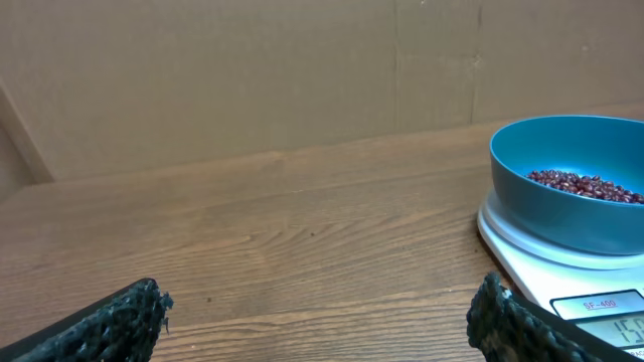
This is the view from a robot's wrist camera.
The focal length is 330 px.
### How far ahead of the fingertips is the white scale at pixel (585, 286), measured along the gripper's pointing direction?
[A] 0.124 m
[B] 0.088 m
A

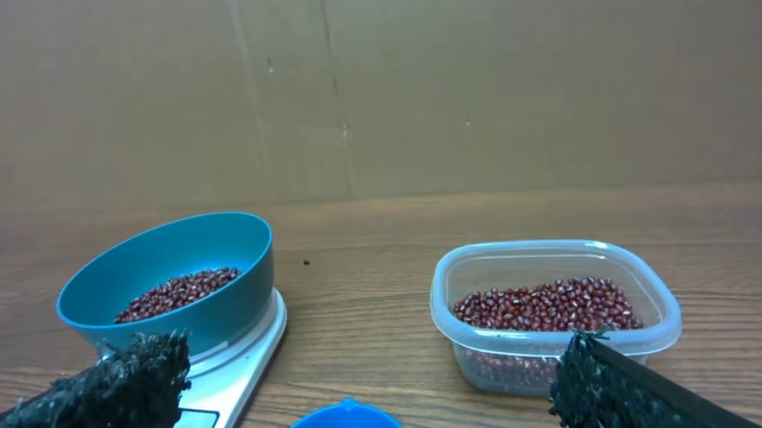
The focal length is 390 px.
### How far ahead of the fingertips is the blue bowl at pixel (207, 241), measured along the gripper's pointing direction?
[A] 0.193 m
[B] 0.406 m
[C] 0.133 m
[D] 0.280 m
D

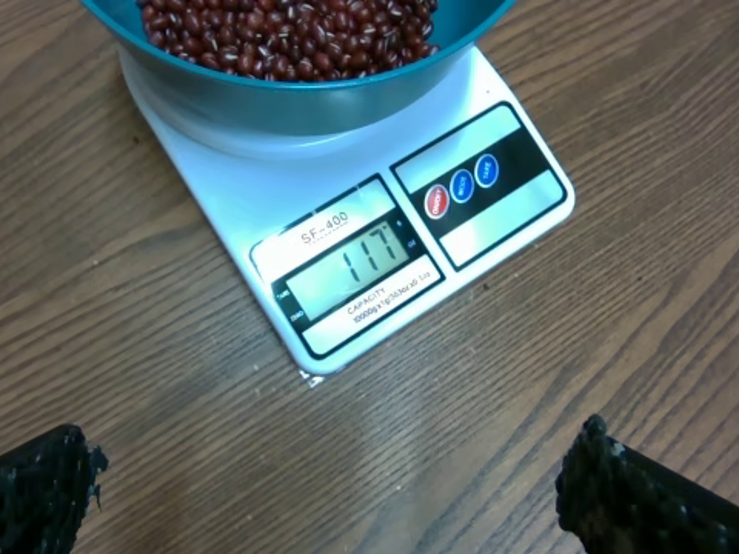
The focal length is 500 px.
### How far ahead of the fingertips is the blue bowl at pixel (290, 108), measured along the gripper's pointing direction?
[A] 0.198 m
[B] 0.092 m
B

